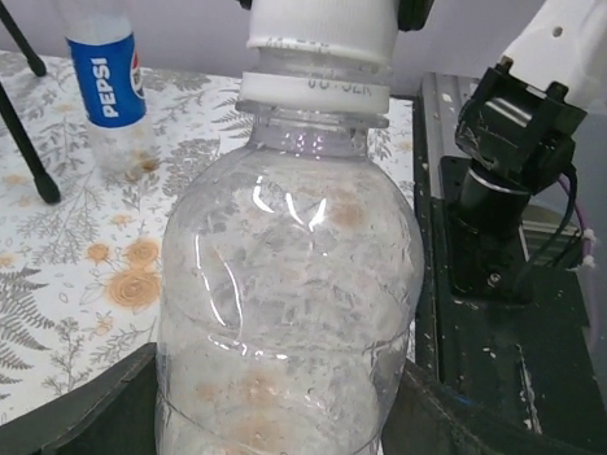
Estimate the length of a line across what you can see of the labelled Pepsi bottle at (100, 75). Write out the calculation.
Physical size: about 5.4 cm
Endpoints: (77, 82), (139, 66)
Apparent size = sqrt((139 - 77)^2 + (82 - 66)^2) = 64 px
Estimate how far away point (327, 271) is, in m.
0.098
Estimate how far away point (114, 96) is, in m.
0.441
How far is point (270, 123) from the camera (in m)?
0.100
